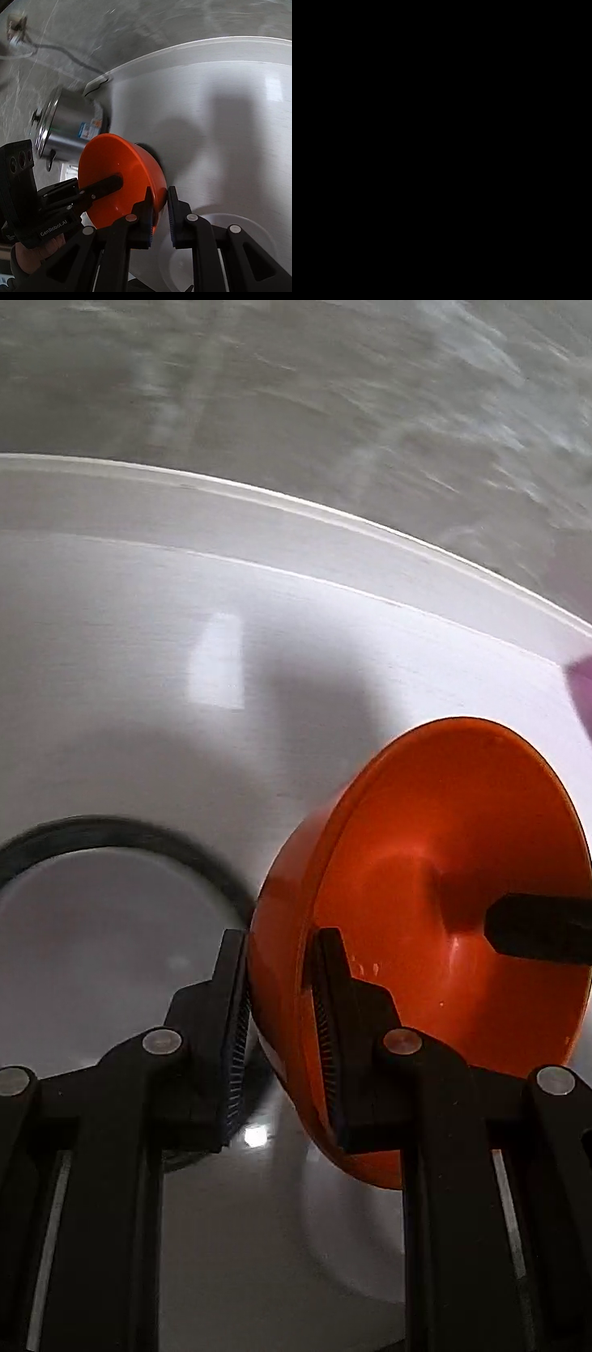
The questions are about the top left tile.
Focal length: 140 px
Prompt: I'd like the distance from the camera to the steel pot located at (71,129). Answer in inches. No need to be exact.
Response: Roughly 13in from the viewpoint.

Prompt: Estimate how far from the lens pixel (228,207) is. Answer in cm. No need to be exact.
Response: Pixel (228,207) sits about 18cm away.

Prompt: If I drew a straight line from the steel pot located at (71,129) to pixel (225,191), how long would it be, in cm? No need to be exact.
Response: It's about 38cm.

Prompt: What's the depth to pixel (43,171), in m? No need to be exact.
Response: Roughly 0.48m from the viewpoint.

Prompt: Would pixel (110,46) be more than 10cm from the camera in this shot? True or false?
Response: True.

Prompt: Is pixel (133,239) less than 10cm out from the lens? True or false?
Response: True.

